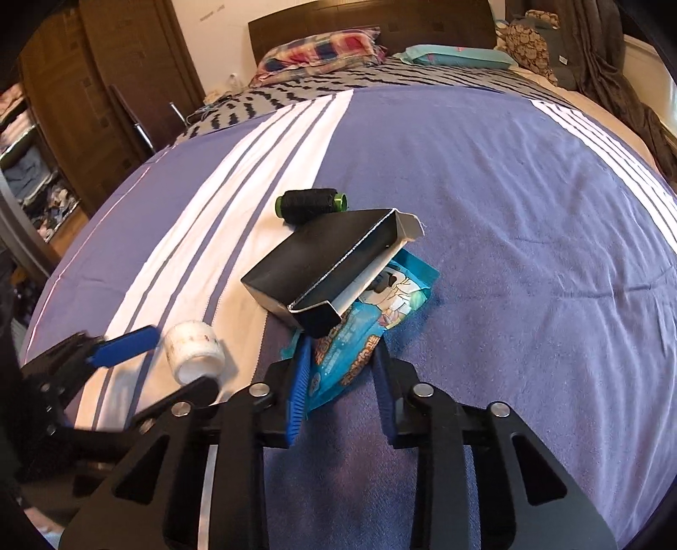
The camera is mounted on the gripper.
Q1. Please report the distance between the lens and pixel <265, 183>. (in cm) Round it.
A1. roughly 27 centimetres

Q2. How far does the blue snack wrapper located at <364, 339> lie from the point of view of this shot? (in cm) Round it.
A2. roughly 11 centimetres

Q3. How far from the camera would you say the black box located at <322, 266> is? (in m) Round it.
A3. roughly 0.11 metres

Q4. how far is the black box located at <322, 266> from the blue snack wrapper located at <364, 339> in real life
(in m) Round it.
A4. roughly 0.04 metres

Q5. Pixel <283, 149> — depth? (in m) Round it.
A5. roughly 0.33 metres

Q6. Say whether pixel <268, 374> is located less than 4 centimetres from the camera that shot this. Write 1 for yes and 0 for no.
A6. 0

